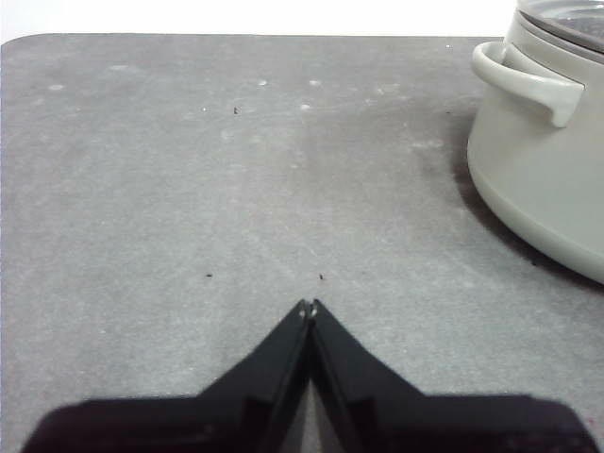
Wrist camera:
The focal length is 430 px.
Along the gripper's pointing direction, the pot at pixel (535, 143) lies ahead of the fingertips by 6 inches.
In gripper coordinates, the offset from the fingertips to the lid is 8 inches to the right, 4 inches up and 10 inches forward.
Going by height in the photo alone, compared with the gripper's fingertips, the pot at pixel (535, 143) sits higher.
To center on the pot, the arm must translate right.
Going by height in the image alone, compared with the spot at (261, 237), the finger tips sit lower.
